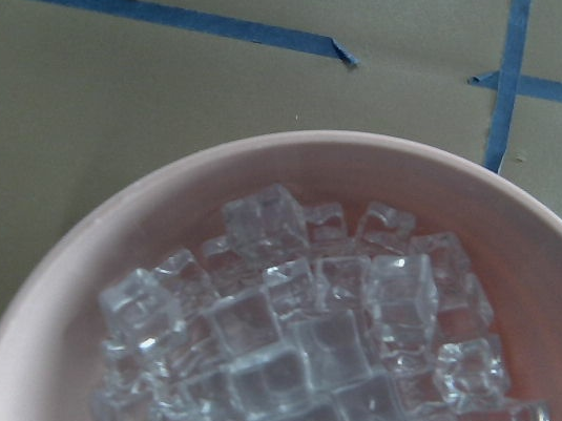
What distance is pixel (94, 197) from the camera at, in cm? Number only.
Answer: 23.7
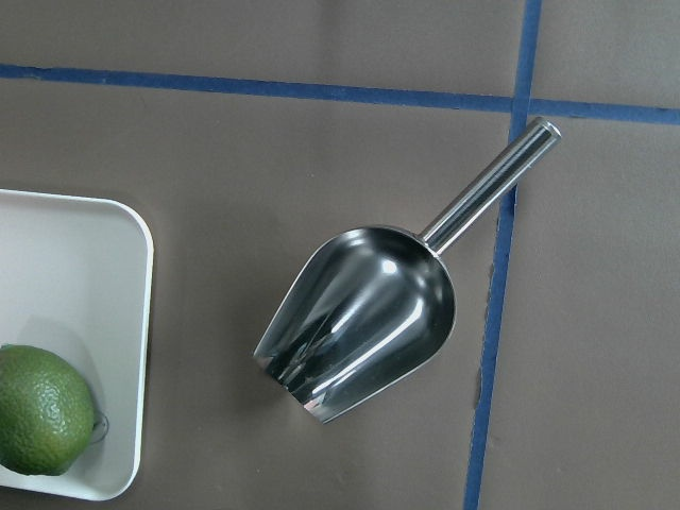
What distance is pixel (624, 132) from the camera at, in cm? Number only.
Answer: 31.6
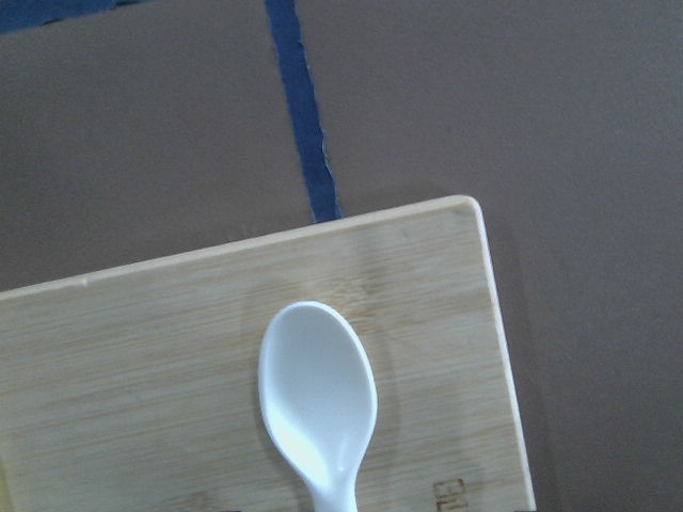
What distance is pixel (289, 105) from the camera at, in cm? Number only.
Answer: 15.9
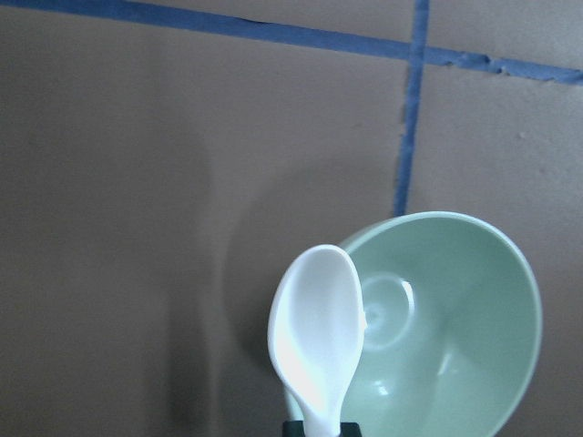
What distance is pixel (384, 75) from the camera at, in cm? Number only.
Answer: 24.4
